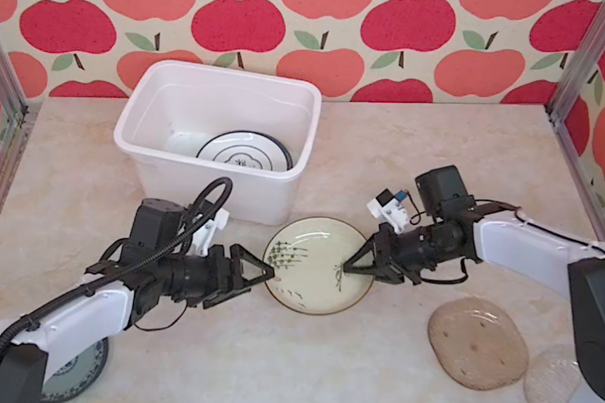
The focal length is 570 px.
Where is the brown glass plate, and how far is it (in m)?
(476, 341), 0.908 m
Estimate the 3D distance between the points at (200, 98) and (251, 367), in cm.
48.7
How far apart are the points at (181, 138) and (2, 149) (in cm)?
39.9
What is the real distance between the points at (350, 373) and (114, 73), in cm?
75.8
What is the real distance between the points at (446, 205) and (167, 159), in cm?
43.6
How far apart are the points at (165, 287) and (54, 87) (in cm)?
66.8
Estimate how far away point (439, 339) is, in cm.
90.6
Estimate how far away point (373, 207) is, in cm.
91.3
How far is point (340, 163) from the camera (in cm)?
114.0
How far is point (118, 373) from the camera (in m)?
0.88
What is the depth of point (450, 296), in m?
0.95
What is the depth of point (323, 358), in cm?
89.4
